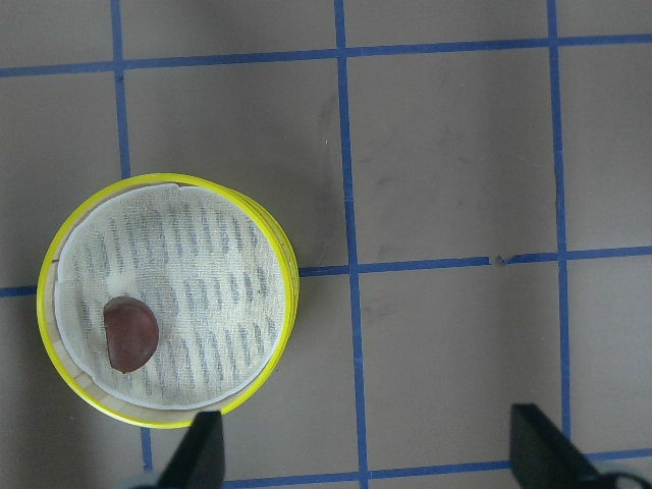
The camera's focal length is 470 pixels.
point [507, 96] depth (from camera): 525 mm
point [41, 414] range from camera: 526 mm
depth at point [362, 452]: 540 mm
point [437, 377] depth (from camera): 539 mm
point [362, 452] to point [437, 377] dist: 123 mm
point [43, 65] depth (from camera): 508 mm
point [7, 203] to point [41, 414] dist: 238 mm
